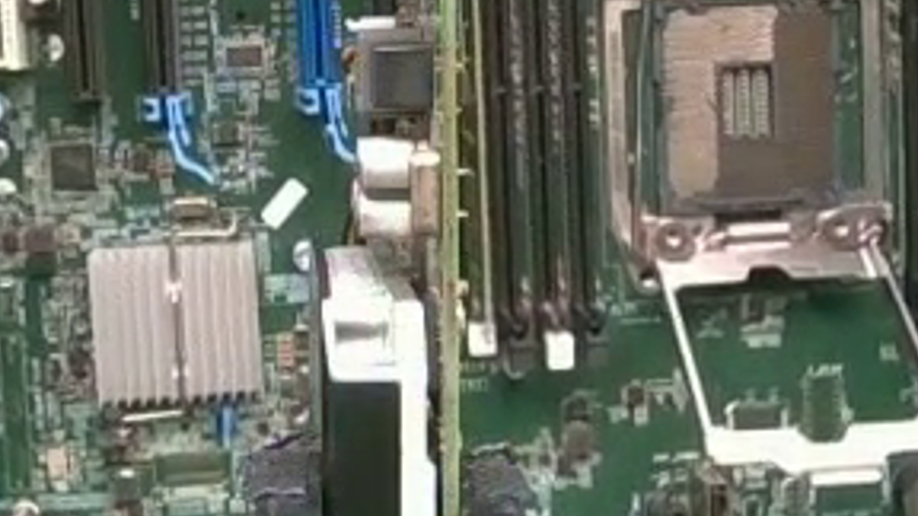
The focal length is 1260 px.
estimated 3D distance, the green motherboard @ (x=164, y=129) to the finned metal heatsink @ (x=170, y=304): 4.6 centimeters
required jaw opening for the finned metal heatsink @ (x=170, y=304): 4.3 centimeters
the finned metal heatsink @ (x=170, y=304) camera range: 33.3 centimeters
